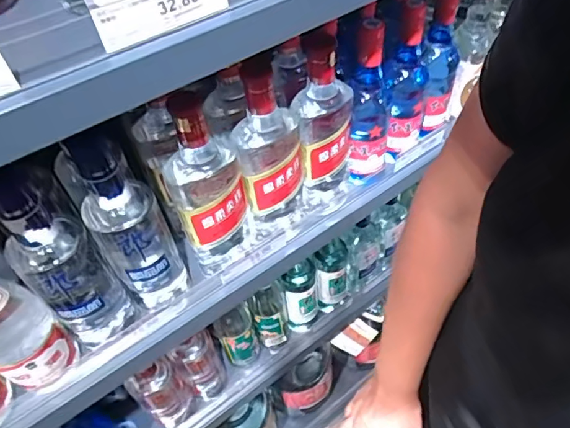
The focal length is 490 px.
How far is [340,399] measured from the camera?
1.238 meters

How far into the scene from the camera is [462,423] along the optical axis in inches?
17.27

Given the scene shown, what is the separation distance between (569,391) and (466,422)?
202 mm

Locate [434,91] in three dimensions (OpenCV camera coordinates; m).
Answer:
(0.220, -0.181, 0.708)

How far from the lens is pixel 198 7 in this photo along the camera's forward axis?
1.265 ft

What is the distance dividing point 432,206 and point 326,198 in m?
0.249

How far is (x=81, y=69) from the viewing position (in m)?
0.358

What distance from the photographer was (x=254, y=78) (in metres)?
0.492

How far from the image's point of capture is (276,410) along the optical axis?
48.35 inches

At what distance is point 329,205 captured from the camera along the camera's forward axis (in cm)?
69.6

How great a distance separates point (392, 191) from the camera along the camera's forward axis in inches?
29.22

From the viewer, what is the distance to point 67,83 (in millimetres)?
349

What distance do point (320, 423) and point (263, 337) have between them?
0.429 m

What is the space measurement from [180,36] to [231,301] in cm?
36.6

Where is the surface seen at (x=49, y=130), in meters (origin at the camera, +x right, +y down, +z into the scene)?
(-0.161, -0.057, 0.357)

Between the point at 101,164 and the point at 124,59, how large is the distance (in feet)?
0.419

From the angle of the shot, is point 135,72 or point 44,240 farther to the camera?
point 44,240

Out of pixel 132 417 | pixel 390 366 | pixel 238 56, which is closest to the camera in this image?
pixel 238 56

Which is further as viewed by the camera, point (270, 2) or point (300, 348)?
point (300, 348)

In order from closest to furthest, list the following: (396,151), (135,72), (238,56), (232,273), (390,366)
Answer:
(135,72)
(238,56)
(390,366)
(232,273)
(396,151)

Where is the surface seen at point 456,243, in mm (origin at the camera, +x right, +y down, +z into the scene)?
(165, 28, 458)

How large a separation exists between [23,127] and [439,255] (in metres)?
0.359

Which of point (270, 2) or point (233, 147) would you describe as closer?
point (270, 2)
